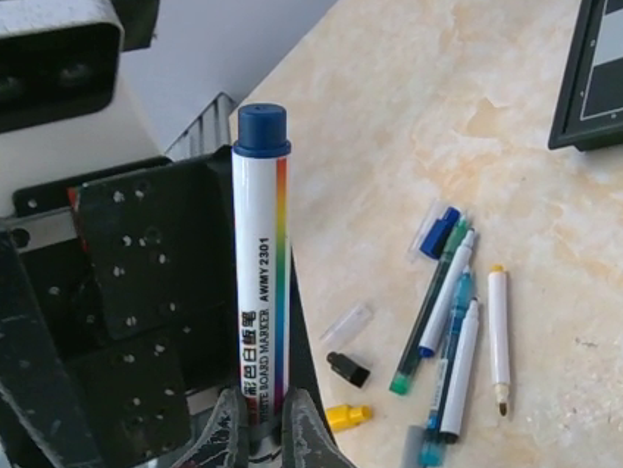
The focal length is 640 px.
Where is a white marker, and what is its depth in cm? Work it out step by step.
Position in the image: (438, 318)
Edge pixels: (423, 357), (473, 229)
Span in the image = sqrt((473 - 423)**2 + (357 - 229)**2) = 137 px
True span ~ 8.5 cm
Depth = focal length * true span / span in the image = 640 * 8.5 / 137 = 39.7 cm
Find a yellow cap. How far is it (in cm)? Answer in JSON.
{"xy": [347, 414], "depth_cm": 39.4}
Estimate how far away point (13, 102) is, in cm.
15.7
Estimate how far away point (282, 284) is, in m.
0.124
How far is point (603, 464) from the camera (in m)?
0.280
